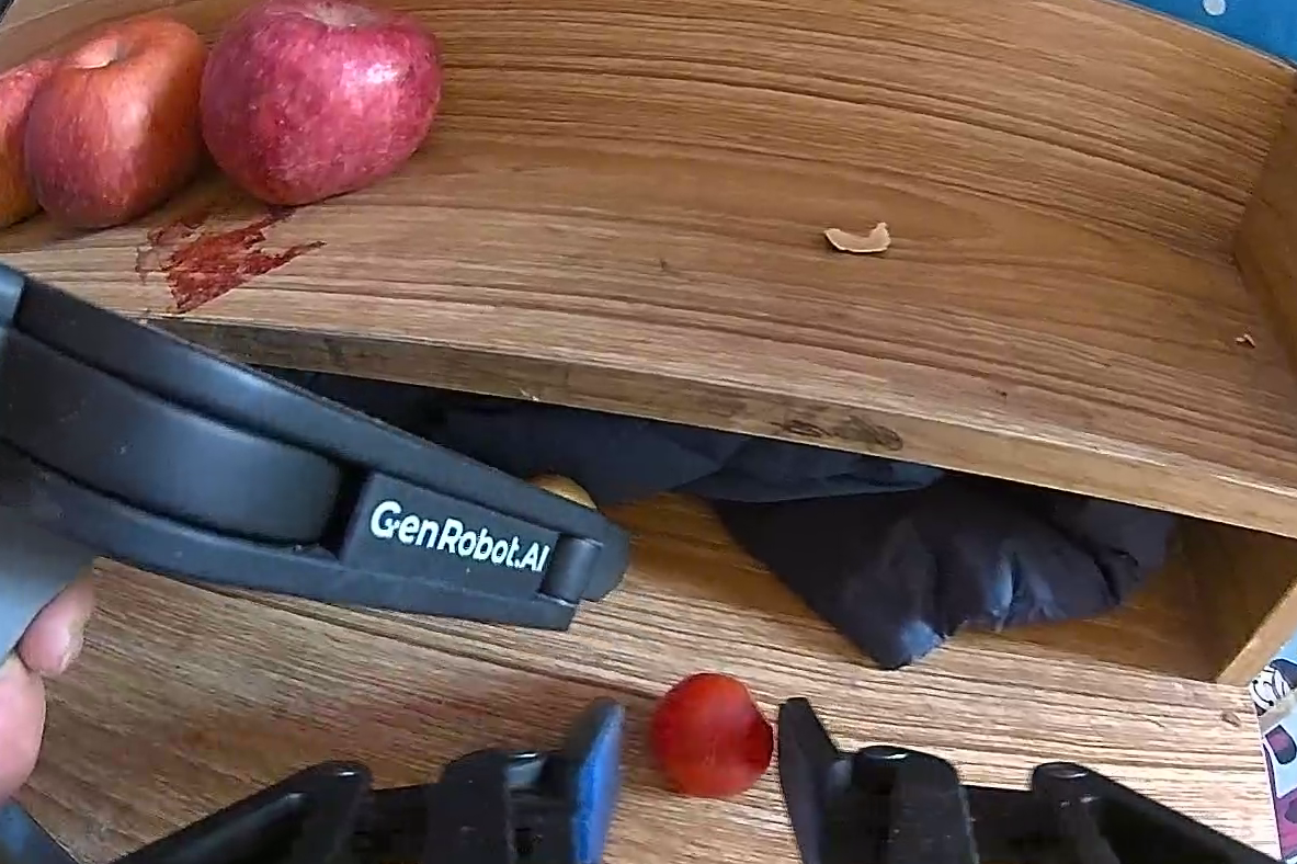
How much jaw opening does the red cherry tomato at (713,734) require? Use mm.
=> 24 millimeters
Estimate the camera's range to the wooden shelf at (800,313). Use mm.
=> 164 millimeters
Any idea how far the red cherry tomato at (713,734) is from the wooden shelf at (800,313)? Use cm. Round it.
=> 9 centimeters
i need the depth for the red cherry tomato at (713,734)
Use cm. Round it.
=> 16 centimeters
